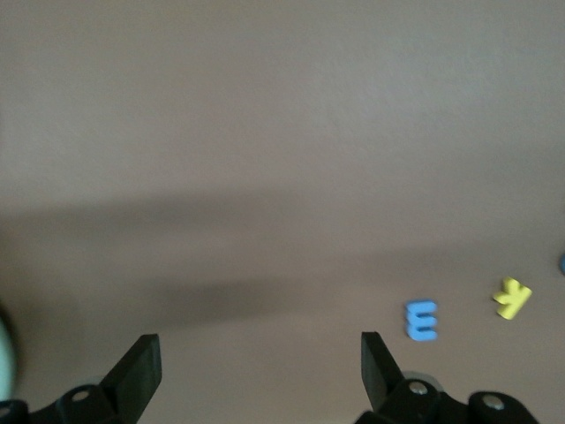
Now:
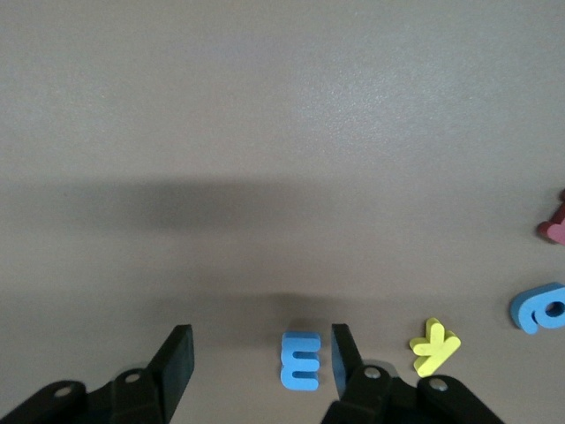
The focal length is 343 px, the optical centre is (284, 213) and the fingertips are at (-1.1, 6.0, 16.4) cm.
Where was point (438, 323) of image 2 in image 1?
[512, 279]
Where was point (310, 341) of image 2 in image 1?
[426, 304]
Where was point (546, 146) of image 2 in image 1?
out of view
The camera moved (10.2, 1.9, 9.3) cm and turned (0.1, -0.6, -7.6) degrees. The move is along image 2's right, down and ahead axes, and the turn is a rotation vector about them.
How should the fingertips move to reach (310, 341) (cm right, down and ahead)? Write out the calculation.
In image 1: (426, 304)
Lens distortion: small
Without the rotation = (426, 304) rotated by (-0.1, 0.6, 7.6) degrees = (417, 323)
Disparity in x = 417 - 310 = 107 px
Pixels from centre = 417 - 284 = 133 px
Depth = (focal length * move right - pixels from centre * move ahead) / disparity = (343 * 10.2 - 133 * 9.3) / 107 = (3498.6 - 1236.9) / 107 = 2261.7 / 107 = 21.1 cm
Right of the camera = (x - centre x) * depth / focal length = (310 - 284) * 21.1 / 343 = 1.6 cm
Down from the camera = (y - centre y) * depth / focal length = (341 - 213) * 21.1 / 343 = 7.9 cm
Offset = (right, down, depth) - fingertips = (1.6, 7.9, 21.1) - (-1.1, 6.0, 16.4) = (2.7, 1.9, 4.7) cm
Between the fingers? no
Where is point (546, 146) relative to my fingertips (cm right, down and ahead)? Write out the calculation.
In image 1: out of view, so can't triangulate
Depth: about 18.8 cm
Right of the camera = (x - centre x) * depth / focal length = (546 - 284) * 18.8 / 343 = 14.4 cm
Down from the camera = (y - centre y) * depth / focal length = (146 - 213) * 18.8 / 343 = -3.7 cm
Offset = (right, down, depth) - fingertips = (14.4, -3.7, 18.8) - (-1.1, 6.0, 16.4) = (15.5, -9.7, 2.4) cm
Between the fingers? no
